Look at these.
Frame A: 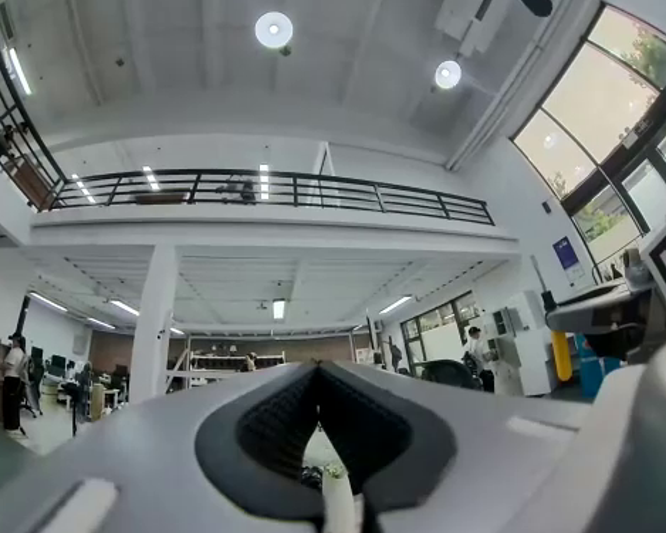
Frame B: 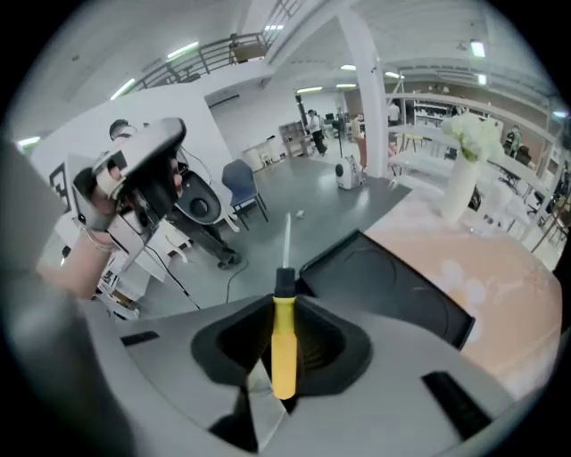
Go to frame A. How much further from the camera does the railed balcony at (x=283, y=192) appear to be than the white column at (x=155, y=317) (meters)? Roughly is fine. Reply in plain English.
It's 1.3 m farther away.
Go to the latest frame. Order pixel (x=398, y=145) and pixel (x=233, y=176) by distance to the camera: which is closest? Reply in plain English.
Pretty sure it's pixel (x=233, y=176).
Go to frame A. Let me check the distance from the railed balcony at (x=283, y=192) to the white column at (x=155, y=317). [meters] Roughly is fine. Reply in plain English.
Looks like 2.2 m.
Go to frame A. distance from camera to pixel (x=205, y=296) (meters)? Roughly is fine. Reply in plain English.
It's about 3.8 m away.
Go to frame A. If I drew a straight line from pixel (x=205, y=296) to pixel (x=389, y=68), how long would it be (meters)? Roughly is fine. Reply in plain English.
Approximately 6.2 m.
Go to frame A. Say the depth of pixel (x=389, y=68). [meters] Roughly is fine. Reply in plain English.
Approximately 3.6 m.
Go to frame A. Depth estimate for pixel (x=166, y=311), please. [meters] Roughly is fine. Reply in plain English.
About 1.7 m.
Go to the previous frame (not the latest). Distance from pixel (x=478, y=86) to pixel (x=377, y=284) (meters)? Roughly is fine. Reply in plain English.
~4.6 m
